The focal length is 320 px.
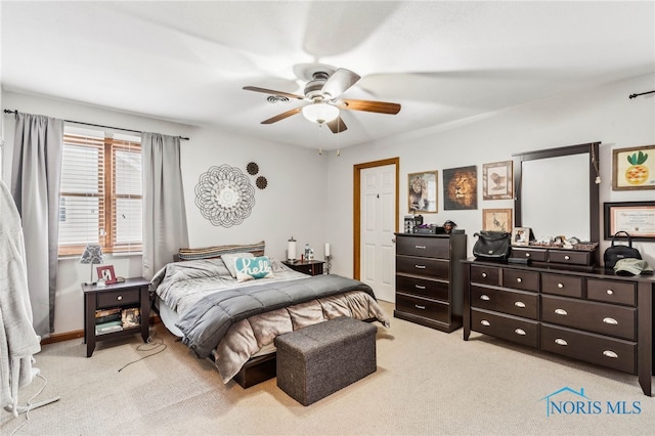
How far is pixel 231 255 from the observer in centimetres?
401

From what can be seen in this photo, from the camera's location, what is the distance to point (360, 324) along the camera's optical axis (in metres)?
2.67

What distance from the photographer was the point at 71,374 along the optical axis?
2639mm

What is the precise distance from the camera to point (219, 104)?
3.39 meters

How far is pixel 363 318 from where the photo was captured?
10.6 ft

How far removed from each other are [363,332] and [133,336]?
265 cm

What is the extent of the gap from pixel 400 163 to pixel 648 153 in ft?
8.51

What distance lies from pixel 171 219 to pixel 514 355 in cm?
400

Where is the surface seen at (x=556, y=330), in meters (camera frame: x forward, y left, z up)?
(2.75, -1.98, -0.97)

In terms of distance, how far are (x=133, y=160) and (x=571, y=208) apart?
4805mm

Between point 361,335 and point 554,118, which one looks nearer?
point 361,335

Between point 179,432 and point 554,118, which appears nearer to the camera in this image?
point 179,432

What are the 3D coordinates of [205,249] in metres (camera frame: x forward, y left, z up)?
(4.08, 1.58, -0.40)

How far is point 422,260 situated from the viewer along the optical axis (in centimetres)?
388

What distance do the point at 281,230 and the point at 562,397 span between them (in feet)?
12.8

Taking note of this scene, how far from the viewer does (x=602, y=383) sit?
248 centimetres

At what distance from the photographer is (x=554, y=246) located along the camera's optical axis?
3053 millimetres

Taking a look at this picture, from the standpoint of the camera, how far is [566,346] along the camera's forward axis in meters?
2.69

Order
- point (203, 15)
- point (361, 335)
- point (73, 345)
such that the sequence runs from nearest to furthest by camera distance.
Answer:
point (203, 15) < point (361, 335) < point (73, 345)

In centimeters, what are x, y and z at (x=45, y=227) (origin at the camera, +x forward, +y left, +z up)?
(313, 279, -10)

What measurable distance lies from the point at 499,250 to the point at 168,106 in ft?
12.8

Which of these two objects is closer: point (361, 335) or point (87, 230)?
point (361, 335)

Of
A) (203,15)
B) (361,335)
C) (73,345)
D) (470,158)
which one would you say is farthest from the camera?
(470,158)
